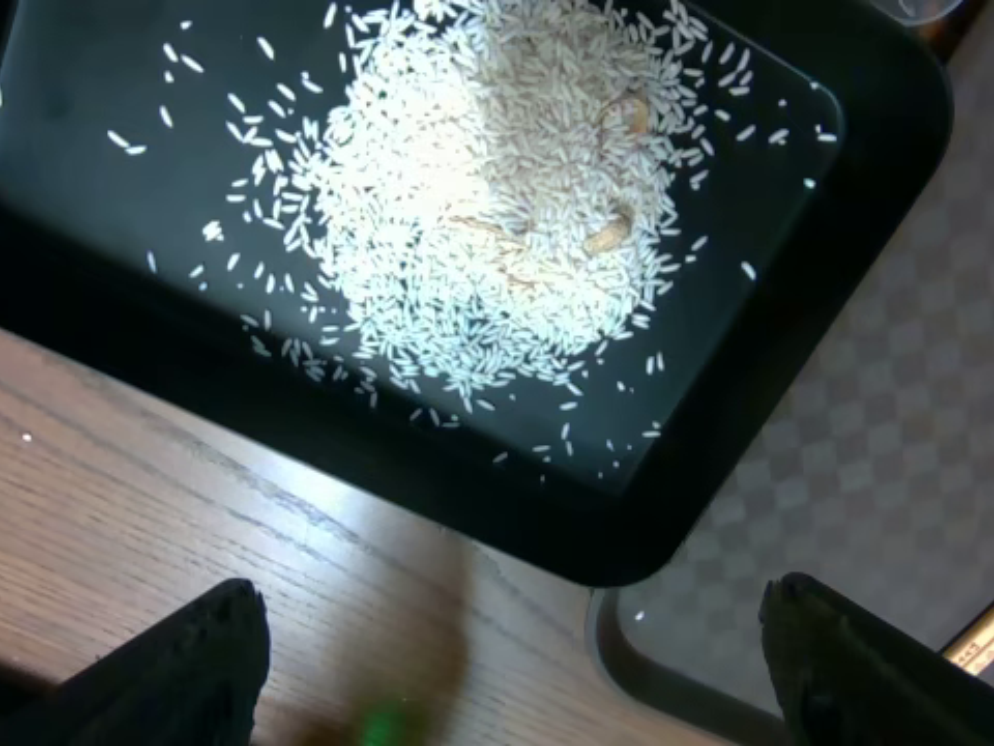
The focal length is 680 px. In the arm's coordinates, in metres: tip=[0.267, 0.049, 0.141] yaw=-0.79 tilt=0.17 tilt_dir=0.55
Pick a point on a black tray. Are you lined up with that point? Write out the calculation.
Black tray: at (71, 293)
Where the gripper would land: (492, 348)
Error right in the picture ≈ -0.142 m
Error up in the picture ≈ 0.019 m
Picture right, in the arm's axes = (cos(yaw), sin(yaw)) = (cos(-0.79), sin(-0.79)) = (0.704, -0.710)
Picture up, in the arm's axes = (-sin(yaw), cos(yaw)) = (0.710, 0.704)
Move = error right × picture right + error up × picture up = -0.142 × (0.704, -0.710) + 0.019 × (0.710, 0.704) = (-0.086, 0.114) m
New position = tip + move = (0.267, 0.049) + (-0.086, 0.114) = (0.181, 0.163) m
Length of the move = √((-0.086)² + 0.114²) = 0.143 m
Lined up (within 0.02 m)? 0.143 ≥ 0.02, so no
